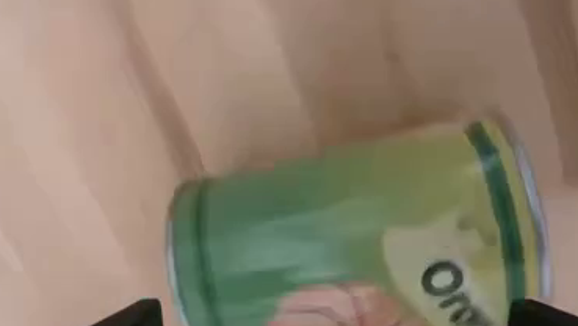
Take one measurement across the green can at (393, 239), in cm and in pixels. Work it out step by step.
Actual size ≈ 10.0 cm
Opposite edges: (171, 276), (541, 215)
Size in the image = √((541 - 171)² + (276 - 215)²) = 375 px
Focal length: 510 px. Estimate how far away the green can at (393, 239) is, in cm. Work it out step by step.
Distance from the camera = focal length · actual size / size in the image = 510 · 10.0 / 375 = 13.6 cm
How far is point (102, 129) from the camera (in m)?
0.196
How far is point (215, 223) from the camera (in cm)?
14.1
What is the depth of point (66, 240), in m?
0.216
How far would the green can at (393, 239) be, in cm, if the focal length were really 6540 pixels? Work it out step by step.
Distance from the camera = focal length · actual size / size in the image = 6540 · 10.0 / 375 = 174.4 cm
